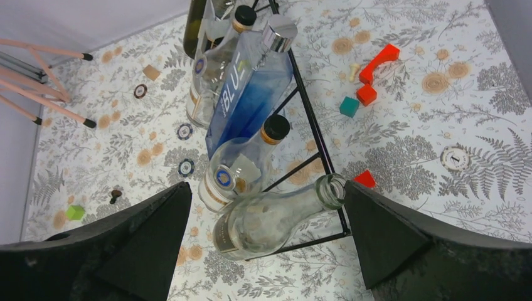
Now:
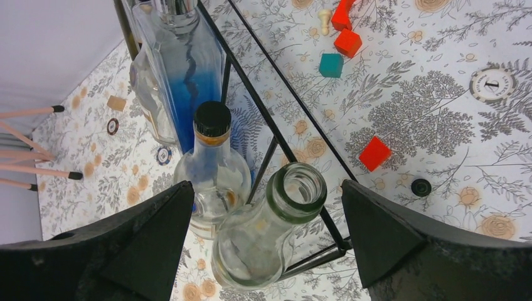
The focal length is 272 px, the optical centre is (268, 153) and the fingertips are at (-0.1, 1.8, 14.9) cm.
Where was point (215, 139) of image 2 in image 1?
[273, 141]
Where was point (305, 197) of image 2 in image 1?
[338, 195]
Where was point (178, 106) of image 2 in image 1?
[240, 106]
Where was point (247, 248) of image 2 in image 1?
[270, 220]
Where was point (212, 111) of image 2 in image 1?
[280, 122]
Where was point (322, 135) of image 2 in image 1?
[327, 157]
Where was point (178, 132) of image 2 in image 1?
[228, 124]
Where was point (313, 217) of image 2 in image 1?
[339, 207]
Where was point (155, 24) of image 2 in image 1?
[256, 50]
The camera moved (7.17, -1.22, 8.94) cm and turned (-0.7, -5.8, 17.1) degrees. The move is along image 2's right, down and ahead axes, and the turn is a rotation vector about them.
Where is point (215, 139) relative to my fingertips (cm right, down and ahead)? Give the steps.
Match in image 1: (273, 141)
Lens distortion: small
Corrected for the turn = (273, 141) rotated by (0.7, 5.8, -17.1) degrees = (296, 133)
Shift in x = 296 - 215 = 81 px
Pixels from centre = 296 - 268 = 28 px
Depth = (focal length * move right - pixels from centre * move ahead) / shift = (272 * 7.17 - 28 * 8.94) / 81 = (1950.24 - 250.32) / 81 = 1699.92 / 81 = 21.0 cm
Right of the camera = (x - centre x) * depth / focal length = (215 - 268) * 21.0 / 272 = -4.1 cm
Down from the camera = (y - centre y) * depth / focal length = (139 - 153) * 21.0 / 272 = -1.1 cm
Offset = (right, down, depth) - fingertips = (-4.1, -1.1, 21.0) - (-0.1, 1.8, 14.9) = (-4.0, -2.9, 6.1) cm
If I closed now, would that point be between the fingertips? no
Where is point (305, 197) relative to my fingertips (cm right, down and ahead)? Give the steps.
Match in image 1: (338, 195)
Lens distortion: small
Corrected for the turn = (338, 195) rotated by (0.7, 5.8, -17.1) degrees = (377, 166)
Shift in x = 377 - 305 = 72 px
Pixels from centre = 377 - 268 = 109 px
Depth = (focal length * move right - pixels from centre * move ahead) / shift = (272 * 7.17 - 109 * 8.94) / 72 = (1950.24 - 974.46) / 72 = 975.78 / 72 = 13.6 cm
Right of the camera = (x - centre x) * depth / focal length = (305 - 268) * 13.6 / 272 = 1.8 cm
Down from the camera = (y - centre y) * depth / focal length = (197 - 153) * 13.6 / 272 = 2.2 cm
Offset = (right, down, depth) - fingertips = (1.8, 2.2, 13.6) - (-0.1, 1.8, 14.9) = (1.9, 0.4, -1.3) cm
If I closed now, would that point be between the fingertips? yes
